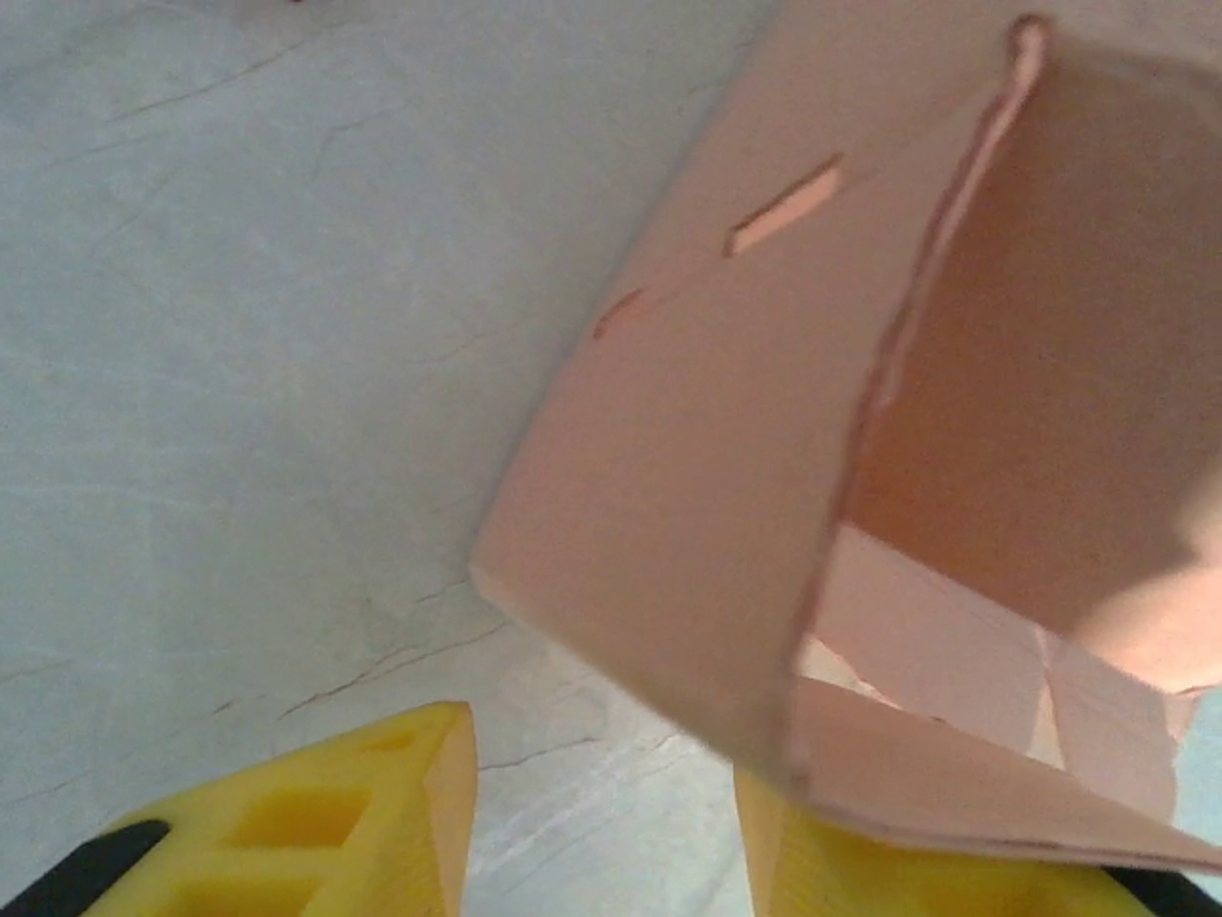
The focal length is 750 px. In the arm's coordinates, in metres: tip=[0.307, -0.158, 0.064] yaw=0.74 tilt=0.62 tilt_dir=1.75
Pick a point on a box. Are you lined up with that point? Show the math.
Box: at (863, 631)
Spot straight below the gripper: (513, 669)
Error right in the picture: about 0.070 m
Error up in the picture: about 0.004 m
Picture right, in the arm's axes = (cos(yaw), sin(yaw)) = (cos(0.74), sin(0.74)) = (0.738, 0.674)
Picture up, in the arm's axes = (-sin(yaw), cos(yaw)) = (-0.674, 0.738)
Move = error right * picture right + error up * picture up = 0.070 * (0.738, 0.674) + 0.004 * (-0.674, 0.738) = (0.049, 0.050) m
New position = tip + move = (0.307, -0.158) + (0.049, 0.050) = (0.356, -0.108) m
Distance to move = sqrt(0.049^2 + 0.050^2) = 0.070 m
Lined up (within 0.02 m)? 0.070 >= 0.02, so no
